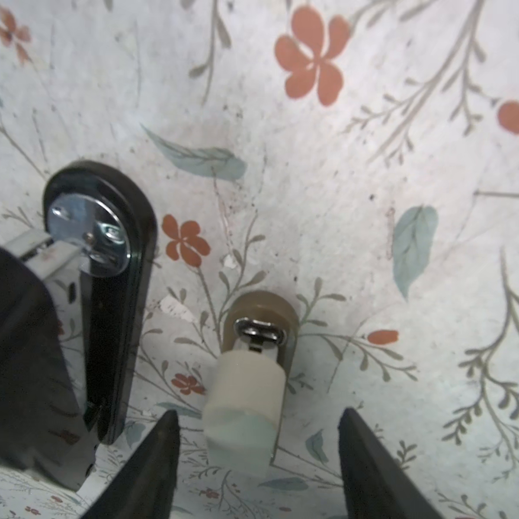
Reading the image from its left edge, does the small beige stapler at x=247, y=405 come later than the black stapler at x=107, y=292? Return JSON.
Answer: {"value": "yes"}
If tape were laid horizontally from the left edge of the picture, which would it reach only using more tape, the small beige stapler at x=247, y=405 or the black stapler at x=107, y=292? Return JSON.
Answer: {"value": "the small beige stapler"}
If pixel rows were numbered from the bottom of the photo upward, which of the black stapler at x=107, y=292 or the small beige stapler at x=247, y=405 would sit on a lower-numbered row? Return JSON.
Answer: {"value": "the small beige stapler"}
